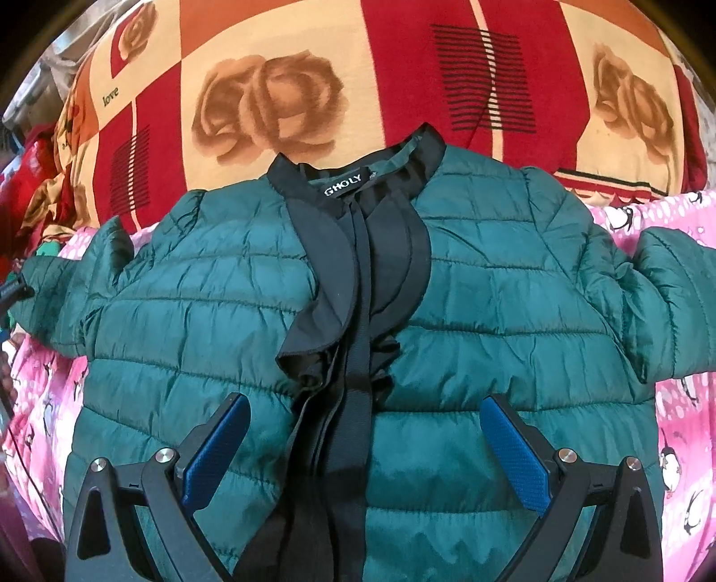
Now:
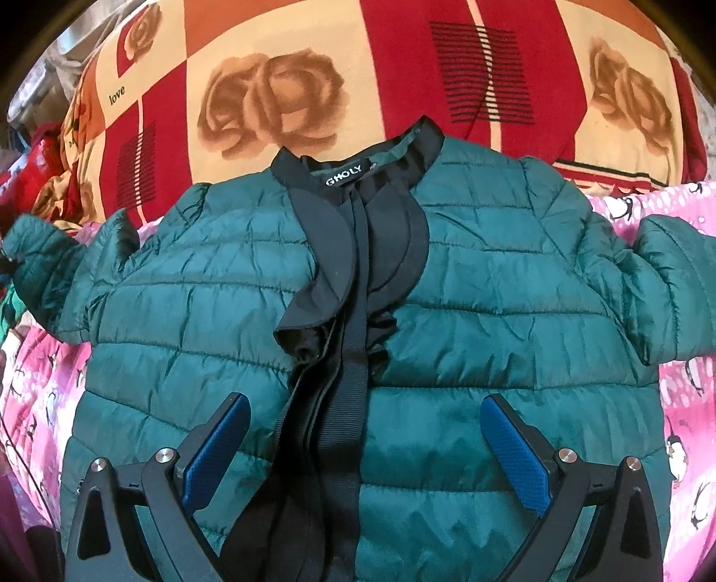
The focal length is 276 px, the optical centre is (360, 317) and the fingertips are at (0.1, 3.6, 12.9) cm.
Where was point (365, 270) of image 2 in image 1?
[367, 289]
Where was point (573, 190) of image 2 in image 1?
[575, 202]
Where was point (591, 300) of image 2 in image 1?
[592, 319]
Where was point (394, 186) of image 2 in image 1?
[394, 199]
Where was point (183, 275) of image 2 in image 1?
[179, 291]
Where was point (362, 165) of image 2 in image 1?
[362, 175]
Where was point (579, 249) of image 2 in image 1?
[581, 265]
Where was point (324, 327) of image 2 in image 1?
[327, 352]
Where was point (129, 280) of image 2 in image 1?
[124, 294]
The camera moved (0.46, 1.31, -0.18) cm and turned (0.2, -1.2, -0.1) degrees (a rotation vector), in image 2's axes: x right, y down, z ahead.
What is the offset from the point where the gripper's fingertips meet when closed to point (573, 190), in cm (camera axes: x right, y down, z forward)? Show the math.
Same point in image 1: (575, 202)
Lens distortion: too large to triangulate
Depth ≈ 18.4 cm
Right of the camera ≈ 20.3 cm
Down from the camera ≈ -12.1 cm
From the fingertips = (right, down, depth) − fingertips = (20.3, -12.1, 18.4) − (0.1, 3.6, 12.9) = (20.2, -15.7, 5.5) cm
Between the fingers? no
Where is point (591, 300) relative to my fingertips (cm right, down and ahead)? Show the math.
Same point in image 1: (592, 319)
Lens distortion: too large to triangulate
Depth ≈ 13.7 cm
Right of the camera ≈ 15.5 cm
Down from the camera ≈ -1.2 cm
From the fingertips = (right, down, depth) − fingertips = (15.5, -1.2, 13.7) − (0.1, 3.6, 12.9) = (15.4, -4.8, 0.8) cm
Between the fingers? no
